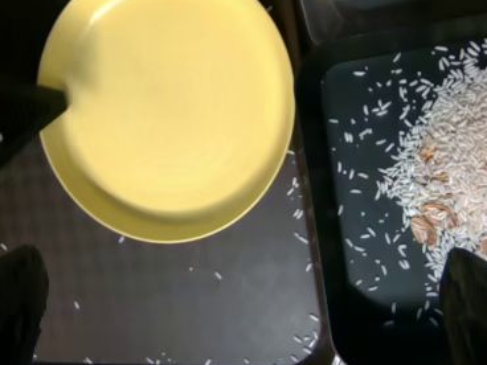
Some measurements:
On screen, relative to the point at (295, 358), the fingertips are higher.
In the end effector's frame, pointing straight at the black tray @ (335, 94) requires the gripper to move down.
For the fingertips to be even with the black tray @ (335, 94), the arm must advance 7.0 in.
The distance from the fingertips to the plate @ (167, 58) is 8.6 in.
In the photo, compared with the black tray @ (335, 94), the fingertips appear lower.
